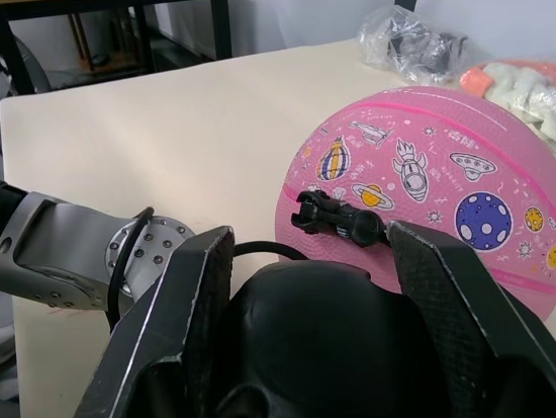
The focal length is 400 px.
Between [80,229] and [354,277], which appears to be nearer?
[354,277]

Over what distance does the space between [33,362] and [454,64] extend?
2.353 ft

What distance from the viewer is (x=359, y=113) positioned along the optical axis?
224mm

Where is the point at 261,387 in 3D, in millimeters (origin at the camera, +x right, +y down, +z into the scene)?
(-3, 28, 61)

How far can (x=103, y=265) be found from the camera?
228mm

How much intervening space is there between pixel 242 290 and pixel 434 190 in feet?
0.45

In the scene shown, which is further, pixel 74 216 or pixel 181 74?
pixel 181 74

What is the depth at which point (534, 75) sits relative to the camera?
561 millimetres

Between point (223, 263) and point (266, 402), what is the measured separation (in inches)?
1.24

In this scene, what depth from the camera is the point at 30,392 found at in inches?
9.57

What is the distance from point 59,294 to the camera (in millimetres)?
220

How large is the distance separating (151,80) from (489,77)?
0.57 metres

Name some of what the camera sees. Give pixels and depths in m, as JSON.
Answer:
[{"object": "T-handle", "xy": [341, 219], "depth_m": 0.182}]

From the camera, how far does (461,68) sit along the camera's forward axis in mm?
680

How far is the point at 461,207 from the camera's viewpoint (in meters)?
0.19

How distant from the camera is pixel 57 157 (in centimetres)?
49.0

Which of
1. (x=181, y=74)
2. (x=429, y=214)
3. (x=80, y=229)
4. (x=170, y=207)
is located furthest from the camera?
(x=181, y=74)

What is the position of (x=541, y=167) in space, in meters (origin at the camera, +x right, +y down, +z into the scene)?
(0.136, -0.021, 0.207)
